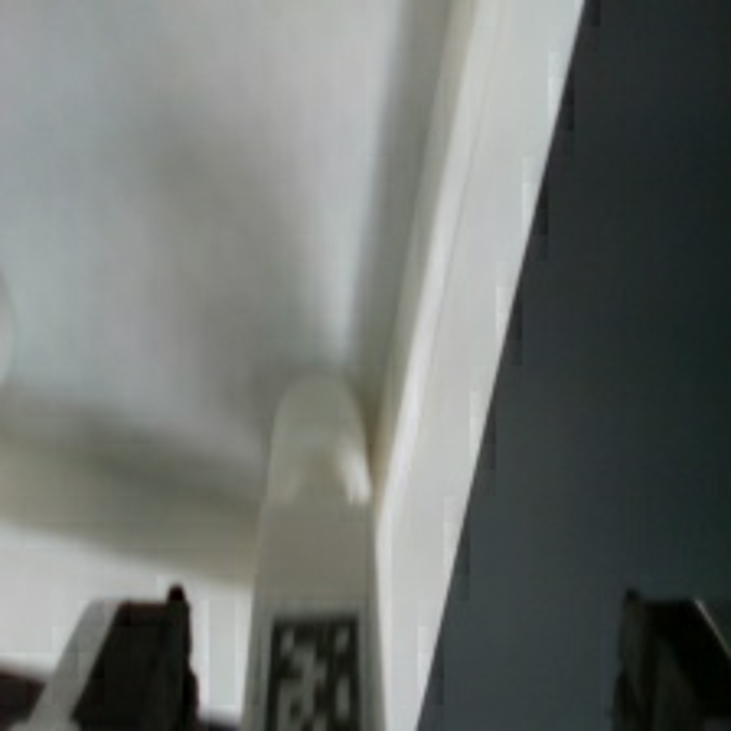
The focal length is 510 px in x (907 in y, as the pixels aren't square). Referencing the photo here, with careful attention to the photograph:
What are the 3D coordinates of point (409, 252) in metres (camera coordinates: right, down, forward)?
(0.012, -0.019, 0.164)

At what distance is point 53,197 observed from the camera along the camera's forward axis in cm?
15.1

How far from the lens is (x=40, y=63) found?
0.467 feet

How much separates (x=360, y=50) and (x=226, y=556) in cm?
9.8

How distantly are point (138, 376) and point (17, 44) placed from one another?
62 mm

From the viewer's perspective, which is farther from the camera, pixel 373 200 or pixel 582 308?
pixel 582 308

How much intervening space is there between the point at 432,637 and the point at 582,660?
3.50 inches

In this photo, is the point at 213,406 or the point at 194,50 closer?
the point at 194,50

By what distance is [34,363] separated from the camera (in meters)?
0.161

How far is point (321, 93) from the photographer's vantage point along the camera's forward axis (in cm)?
15.2

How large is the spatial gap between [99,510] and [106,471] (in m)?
0.012

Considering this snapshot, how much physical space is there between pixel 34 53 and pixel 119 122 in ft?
0.077

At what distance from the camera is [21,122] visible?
145 mm

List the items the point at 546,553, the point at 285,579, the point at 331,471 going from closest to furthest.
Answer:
the point at 285,579 < the point at 331,471 < the point at 546,553

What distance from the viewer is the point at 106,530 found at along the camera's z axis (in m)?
0.156

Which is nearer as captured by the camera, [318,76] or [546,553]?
[318,76]

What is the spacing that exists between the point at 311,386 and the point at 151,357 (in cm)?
5.1

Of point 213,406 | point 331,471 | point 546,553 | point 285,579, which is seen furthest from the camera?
point 546,553

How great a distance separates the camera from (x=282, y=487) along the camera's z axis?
0.149 meters

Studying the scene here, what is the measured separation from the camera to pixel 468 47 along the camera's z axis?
0.130m

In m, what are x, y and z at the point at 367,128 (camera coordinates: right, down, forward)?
(-0.001, -0.039, 0.155)

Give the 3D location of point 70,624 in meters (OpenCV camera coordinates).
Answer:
(-0.090, 0.045, 0.155)

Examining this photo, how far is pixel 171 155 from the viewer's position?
5.96 inches
